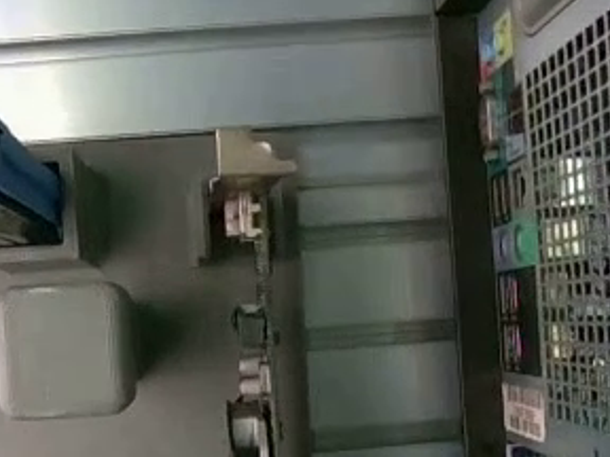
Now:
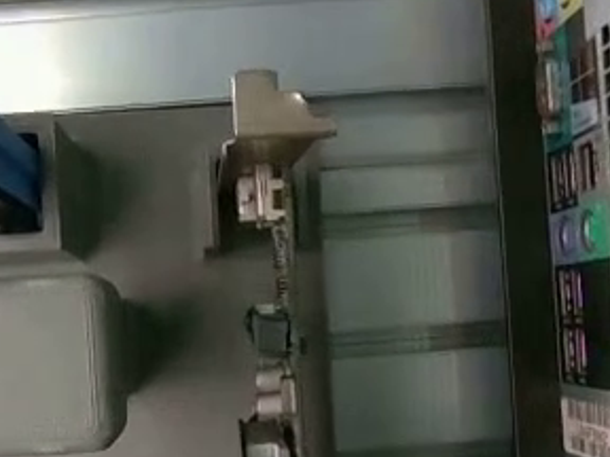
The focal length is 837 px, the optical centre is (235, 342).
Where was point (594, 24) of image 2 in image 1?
[520, 71]
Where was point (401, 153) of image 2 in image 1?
[367, 175]
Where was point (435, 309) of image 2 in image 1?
[397, 309]
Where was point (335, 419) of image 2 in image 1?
[311, 403]
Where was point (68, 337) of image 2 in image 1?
[93, 329]
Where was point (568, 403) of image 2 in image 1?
[507, 387]
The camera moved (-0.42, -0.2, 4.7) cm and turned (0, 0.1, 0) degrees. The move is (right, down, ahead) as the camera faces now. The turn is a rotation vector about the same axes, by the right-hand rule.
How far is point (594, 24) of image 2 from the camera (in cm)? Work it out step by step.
In image 1: (520, 71)
Lens distortion: small
With the camera's turn undone = (520, 71) rotated by (0, -0.1, 0) degrees = (518, 71)
Shift in x = 518 - 594 = -76 px
Pixels from centre = 518 - 235 = 283 px
Depth = (focal length × move right - pixels from centre × move ahead) / shift = (837 × (-0.42) - 283 × 4.7) / (-76) = (-351.54 - 1330.1) / (-76) = -1681.64 / (-76) = 22.1 cm
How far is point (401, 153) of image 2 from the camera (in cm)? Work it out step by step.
In image 1: (367, 175)
Lens distortion: small
With the camera's turn undone = (367, 175) rotated by (0, -0.1, 0) degrees = (366, 175)
Shift in x = 366 - 401 = -35 px
Pixels from centre = 366 - 235 = 131 px
Depth = (focal length × move right - pixels from centre × move ahead) / shift = (837 × (-0.42) - 131 × 4.7) / (-35) = (-351.54 - 615.7) / (-35) = -967.24 / (-35) = 27.6 cm
